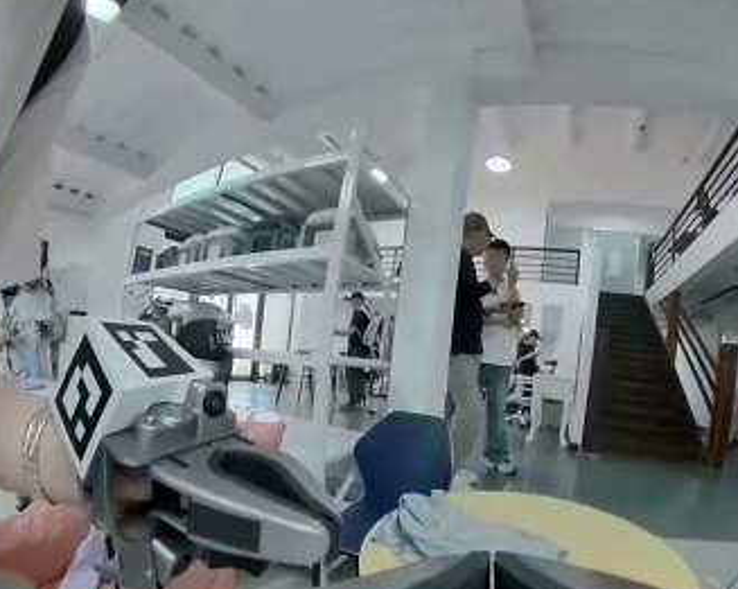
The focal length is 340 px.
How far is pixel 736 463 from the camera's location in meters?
1.810

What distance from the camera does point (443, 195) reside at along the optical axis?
5.831 feet

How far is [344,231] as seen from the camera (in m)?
1.434

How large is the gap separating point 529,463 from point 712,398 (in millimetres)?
2539

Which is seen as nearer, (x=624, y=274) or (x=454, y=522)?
(x=454, y=522)

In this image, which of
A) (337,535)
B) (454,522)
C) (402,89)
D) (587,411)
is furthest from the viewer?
(587,411)

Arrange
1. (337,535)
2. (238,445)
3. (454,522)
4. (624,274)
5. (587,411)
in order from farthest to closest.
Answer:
(624,274) > (587,411) > (454,522) > (238,445) > (337,535)

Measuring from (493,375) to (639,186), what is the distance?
6537mm

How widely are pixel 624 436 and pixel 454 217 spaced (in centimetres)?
294.4

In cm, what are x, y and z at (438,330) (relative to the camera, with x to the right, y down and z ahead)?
(33.9, 17.3, 168.2)

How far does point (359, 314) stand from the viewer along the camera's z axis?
5.157 meters

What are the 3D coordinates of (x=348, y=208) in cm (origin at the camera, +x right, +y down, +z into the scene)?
(-8.7, -34.2, 145.1)

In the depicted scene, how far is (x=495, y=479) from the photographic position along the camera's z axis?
78.47 inches

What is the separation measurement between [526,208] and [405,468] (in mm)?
6958

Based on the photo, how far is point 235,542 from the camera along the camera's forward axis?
16.6 cm

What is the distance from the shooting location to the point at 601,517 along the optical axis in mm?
532

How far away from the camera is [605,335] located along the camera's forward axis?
2.795 meters

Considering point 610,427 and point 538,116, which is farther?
point 538,116

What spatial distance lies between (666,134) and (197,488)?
8.333m

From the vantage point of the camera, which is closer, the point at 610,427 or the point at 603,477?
the point at 603,477

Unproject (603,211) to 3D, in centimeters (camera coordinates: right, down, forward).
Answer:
(466.4, -203.5, 612.3)

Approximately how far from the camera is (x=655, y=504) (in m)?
1.291

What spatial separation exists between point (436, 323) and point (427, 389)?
325mm
